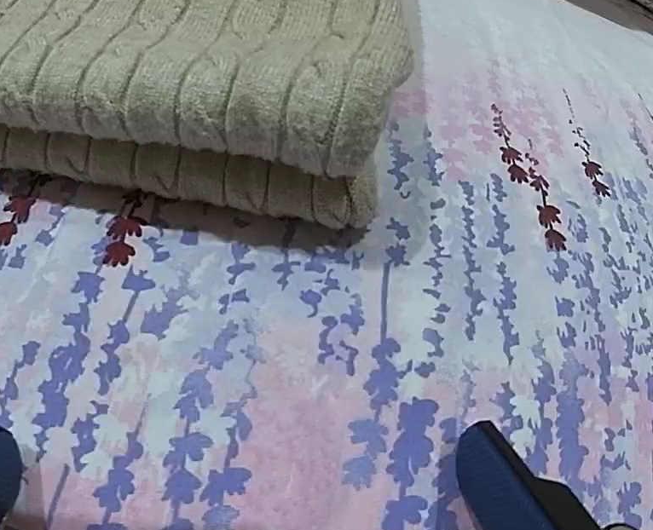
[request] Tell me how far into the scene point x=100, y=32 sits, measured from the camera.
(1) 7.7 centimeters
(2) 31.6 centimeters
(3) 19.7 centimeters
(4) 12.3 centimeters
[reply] 4
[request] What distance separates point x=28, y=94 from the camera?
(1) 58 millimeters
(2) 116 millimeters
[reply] 2
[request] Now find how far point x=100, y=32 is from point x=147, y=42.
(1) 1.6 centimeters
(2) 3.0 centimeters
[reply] 1
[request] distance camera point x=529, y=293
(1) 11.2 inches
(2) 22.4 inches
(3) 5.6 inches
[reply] 3
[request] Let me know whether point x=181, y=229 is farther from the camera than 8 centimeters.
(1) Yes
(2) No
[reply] 1
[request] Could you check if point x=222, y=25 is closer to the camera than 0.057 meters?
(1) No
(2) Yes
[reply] 1
